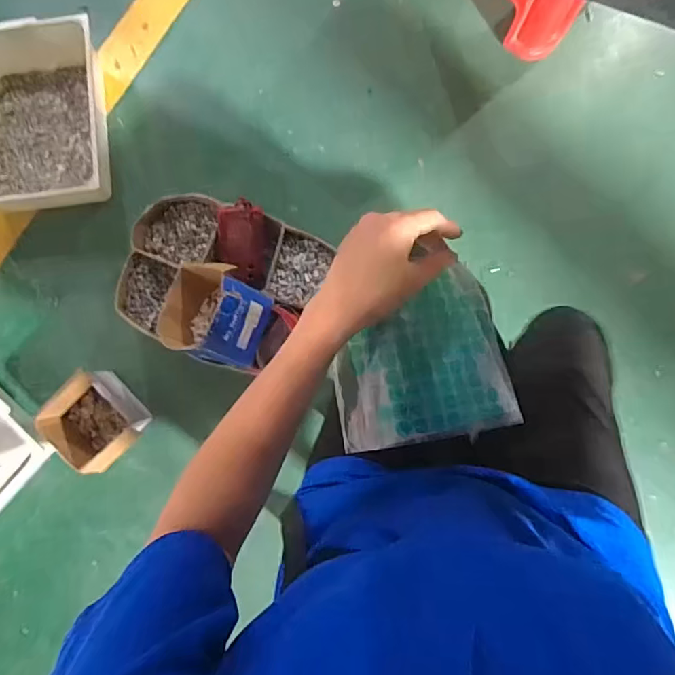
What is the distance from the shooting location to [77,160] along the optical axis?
99.2cm

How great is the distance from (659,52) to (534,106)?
30.8 cm

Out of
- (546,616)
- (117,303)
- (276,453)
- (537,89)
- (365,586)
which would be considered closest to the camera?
(546,616)

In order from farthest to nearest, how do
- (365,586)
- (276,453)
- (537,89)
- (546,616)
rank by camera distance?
(537,89) → (276,453) → (365,586) → (546,616)

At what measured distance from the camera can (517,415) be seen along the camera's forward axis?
401 millimetres

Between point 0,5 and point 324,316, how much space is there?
4.356 ft

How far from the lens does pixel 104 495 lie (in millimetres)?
935

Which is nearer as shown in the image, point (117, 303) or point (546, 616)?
point (546, 616)

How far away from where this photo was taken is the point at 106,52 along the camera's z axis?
100.3 cm

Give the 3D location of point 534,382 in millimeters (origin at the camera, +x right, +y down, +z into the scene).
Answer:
(238, 55, 641)

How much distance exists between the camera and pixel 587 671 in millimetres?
249

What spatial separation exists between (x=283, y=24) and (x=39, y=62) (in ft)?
1.80

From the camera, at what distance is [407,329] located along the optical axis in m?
0.40

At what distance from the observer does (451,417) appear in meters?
0.39

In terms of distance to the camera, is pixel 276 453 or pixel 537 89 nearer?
pixel 276 453

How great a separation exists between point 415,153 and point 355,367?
728 millimetres

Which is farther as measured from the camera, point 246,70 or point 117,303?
point 246,70

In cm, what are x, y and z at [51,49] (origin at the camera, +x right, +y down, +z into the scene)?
(-63.7, -64.1, 104.5)

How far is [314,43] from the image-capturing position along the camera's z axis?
1.03 meters

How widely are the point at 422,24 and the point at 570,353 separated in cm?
76.9

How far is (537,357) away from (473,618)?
44.2cm

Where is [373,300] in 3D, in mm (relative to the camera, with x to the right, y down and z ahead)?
(24, -27, 363)

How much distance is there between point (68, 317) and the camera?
1021mm
